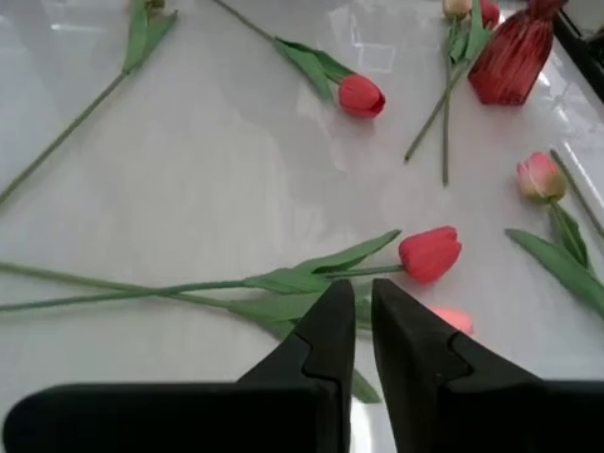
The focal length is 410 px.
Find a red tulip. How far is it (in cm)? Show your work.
Pixel: (432, 247)
Opposite edges: (403, 264), (461, 245)
Size in pixels = √((461 - 403)² + (264 - 245)²) = 61 px
Real size ≈ 4.4 cm
Depth = focal length · real size / size in pixels = 410 · 4.4 / 61 = 29.6 cm
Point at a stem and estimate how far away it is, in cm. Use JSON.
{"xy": [39, 159], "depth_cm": 32.4}
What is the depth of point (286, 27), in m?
0.49
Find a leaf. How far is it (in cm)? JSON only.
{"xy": [551, 256], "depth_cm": 32.4}
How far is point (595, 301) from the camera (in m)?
0.30
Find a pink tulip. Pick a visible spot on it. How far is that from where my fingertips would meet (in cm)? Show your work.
Where the fingertips would meet: at (364, 297), depth ≈ 10.9 cm
Pink tulip: at (540, 178), depth ≈ 34.8 cm
Forward = object depth - fingertip depth = 34.8 - 10.9 = 23.9 cm
Right of the fingertips ≈ 17.4 cm
Down from the fingertips ≈ -6.2 cm
Distance = √(forward² + right² + down²) = √(23.9² + 17.4² + (-6.2)²) = 30.2 cm
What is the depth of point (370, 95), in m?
0.38
